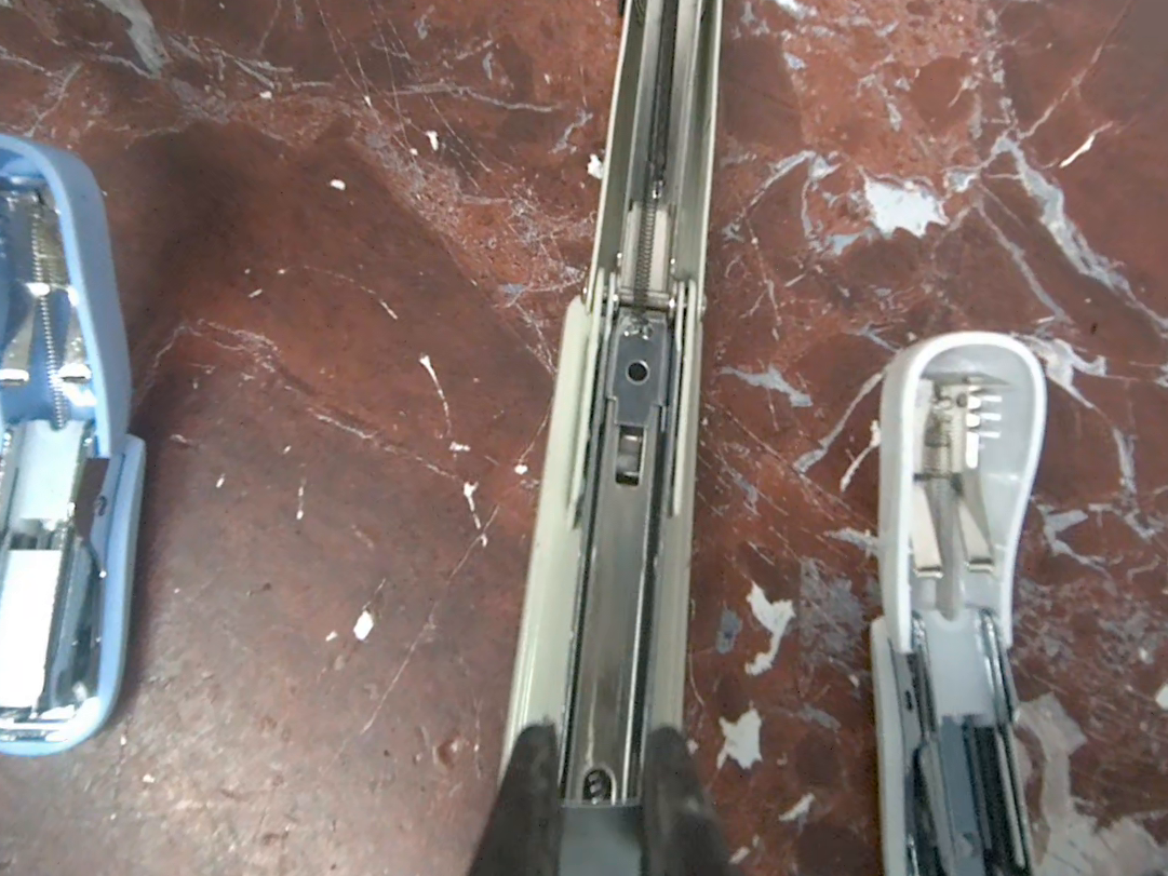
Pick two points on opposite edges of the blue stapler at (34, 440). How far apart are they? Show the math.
Physical size ≈ 10.9 cm
Edge pixels: (13, 138), (57, 751)
Size in the image = sqrt((57 - 13)^2 + (751 - 138)^2) = 615 px
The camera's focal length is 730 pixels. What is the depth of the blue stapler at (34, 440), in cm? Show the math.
Depth = focal length * physical size / size in the image = 730 * 10.9 / 615 = 12.9 cm
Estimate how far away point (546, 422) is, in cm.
16.9
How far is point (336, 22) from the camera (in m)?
0.193
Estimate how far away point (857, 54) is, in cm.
19.7
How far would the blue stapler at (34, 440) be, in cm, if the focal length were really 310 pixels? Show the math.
Depth = focal length * physical size / size in the image = 310 * 10.9 / 615 = 5.5 cm
